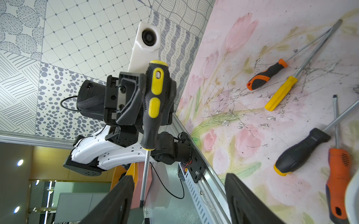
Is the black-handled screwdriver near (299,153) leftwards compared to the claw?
no

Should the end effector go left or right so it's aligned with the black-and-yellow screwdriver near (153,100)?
left

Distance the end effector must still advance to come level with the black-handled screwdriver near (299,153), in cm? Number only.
8.2

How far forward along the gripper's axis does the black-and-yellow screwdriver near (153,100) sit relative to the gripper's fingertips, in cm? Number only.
4.7

